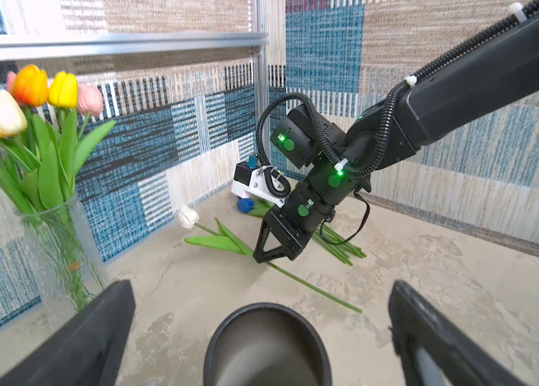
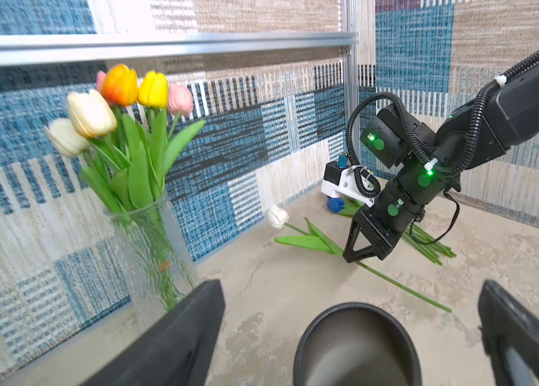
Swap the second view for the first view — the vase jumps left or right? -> left
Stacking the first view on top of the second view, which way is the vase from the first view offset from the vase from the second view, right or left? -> left
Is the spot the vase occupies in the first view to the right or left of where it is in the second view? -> left
